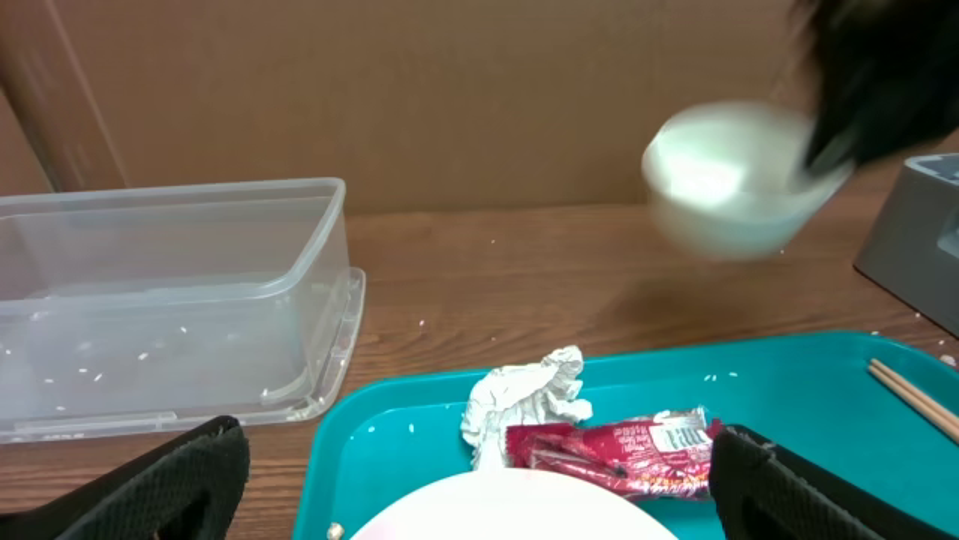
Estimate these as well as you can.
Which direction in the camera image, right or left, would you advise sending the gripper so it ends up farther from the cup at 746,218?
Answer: Left
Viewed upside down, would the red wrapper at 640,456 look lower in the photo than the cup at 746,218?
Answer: No
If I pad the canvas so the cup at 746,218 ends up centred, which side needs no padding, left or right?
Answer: Left
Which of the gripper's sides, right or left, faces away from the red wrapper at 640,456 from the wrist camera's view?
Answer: Left
